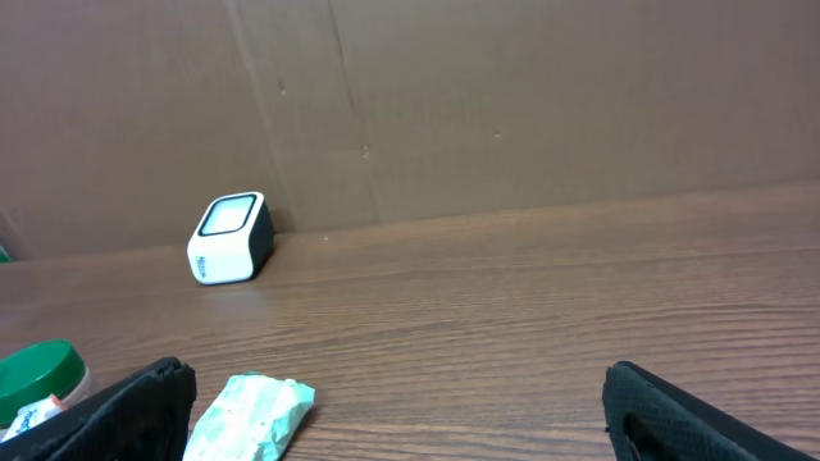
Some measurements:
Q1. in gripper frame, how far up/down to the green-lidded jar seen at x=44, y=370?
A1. Down: 0.152 m.

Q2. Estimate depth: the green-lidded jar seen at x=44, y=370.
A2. 0.307 m.

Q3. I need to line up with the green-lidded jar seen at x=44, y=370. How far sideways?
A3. Left: 0.271 m.

